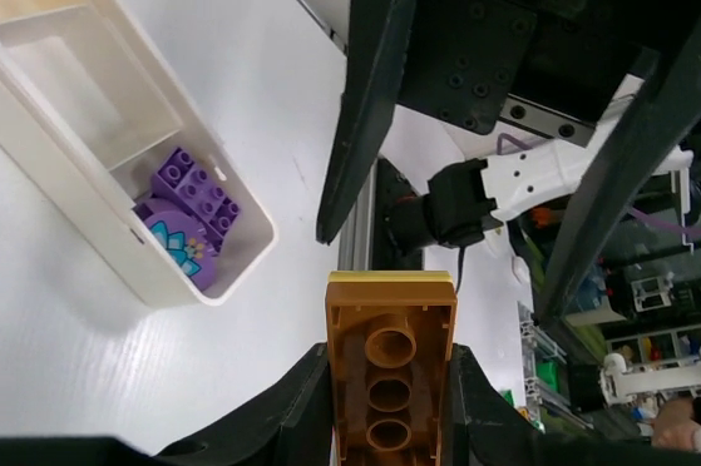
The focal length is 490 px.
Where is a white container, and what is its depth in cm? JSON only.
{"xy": [92, 107], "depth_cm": 33.1}
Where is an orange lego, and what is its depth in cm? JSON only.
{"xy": [390, 318], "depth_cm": 12.4}
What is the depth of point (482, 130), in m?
0.19
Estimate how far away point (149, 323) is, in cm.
33.8
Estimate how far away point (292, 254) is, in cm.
47.7
